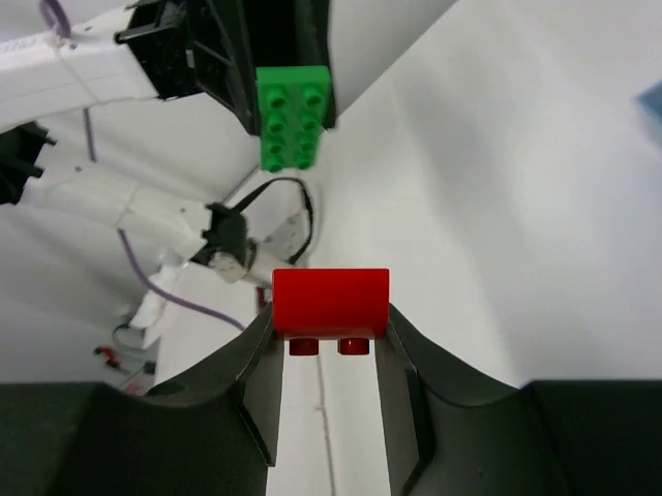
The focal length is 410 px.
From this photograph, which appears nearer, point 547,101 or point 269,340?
point 269,340

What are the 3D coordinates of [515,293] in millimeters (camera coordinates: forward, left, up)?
(371, -162, -37)

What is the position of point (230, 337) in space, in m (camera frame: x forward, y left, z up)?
(0.710, 0.189, -0.147)

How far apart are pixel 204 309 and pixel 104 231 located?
46.3 centimetres

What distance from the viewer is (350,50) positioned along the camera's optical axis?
0.725m

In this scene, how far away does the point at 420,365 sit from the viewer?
88 mm

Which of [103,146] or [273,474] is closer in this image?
[273,474]

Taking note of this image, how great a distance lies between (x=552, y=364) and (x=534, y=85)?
0.967 ft

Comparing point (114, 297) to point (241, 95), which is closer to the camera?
point (241, 95)

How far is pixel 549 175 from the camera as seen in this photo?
0.386 m

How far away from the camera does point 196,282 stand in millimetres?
906

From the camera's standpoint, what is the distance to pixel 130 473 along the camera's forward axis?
1.61 inches

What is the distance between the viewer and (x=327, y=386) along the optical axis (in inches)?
19.84

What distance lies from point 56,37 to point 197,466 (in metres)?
0.386

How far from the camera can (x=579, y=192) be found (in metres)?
0.359

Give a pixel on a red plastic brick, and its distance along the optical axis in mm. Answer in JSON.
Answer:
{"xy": [331, 300], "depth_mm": 105}

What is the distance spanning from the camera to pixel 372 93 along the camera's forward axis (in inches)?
26.02

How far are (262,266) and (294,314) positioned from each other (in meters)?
0.503
